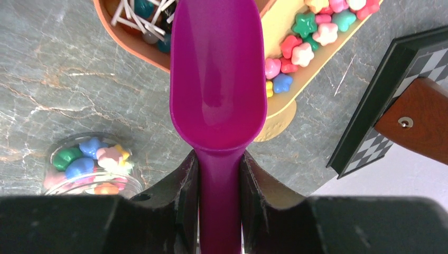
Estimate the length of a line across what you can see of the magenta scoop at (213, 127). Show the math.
True size ≈ 5.1 cm
Endpoints: (175, 127), (261, 127)
Size in pixels = 261 − 175 = 86 px
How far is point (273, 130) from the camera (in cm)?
32.8
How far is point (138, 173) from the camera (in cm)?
28.5
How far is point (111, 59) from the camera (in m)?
0.185
